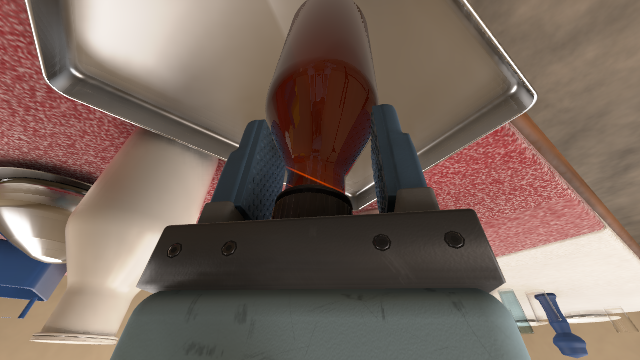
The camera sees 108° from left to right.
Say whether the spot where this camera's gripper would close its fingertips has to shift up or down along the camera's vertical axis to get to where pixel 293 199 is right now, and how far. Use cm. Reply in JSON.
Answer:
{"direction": "down", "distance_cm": 2.9}

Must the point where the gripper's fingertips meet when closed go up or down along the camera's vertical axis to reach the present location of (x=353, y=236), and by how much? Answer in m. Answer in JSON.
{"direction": "down", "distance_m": 0.037}

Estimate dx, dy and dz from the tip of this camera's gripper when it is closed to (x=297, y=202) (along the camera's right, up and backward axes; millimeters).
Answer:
(-9, -29, 48)

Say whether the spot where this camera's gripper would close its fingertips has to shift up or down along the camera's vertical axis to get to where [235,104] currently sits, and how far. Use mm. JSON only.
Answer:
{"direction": "up", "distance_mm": 62}

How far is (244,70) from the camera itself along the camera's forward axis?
229 mm

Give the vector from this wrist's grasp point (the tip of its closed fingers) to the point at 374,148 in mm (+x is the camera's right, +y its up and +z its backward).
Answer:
(24, -7, 19)

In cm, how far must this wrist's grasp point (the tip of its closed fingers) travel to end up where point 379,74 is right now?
14.2

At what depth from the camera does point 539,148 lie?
15.54 inches

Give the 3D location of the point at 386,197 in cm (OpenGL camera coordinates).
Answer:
(2.4, -0.6, -8.3)

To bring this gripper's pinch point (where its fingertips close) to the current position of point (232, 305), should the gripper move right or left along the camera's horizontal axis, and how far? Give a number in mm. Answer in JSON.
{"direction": "left", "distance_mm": 23}

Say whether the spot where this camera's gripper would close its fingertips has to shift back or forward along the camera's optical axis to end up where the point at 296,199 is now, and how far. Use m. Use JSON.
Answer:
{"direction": "back", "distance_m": 0.048}

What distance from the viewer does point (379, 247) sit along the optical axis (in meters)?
0.061

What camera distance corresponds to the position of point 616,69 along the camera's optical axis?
98.4cm

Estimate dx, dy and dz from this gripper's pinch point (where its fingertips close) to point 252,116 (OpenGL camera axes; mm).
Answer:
(-80, 52, -143)

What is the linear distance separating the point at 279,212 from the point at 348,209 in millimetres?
25

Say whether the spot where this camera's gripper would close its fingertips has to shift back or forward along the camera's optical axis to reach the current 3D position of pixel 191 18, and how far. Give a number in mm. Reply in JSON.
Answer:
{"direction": "forward", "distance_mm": 66}

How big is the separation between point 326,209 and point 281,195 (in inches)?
0.78

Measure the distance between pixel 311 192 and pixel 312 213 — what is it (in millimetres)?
11

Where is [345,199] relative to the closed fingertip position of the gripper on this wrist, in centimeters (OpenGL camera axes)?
(0.8, -2.9, 4.1)

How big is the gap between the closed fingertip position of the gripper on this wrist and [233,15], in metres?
0.149
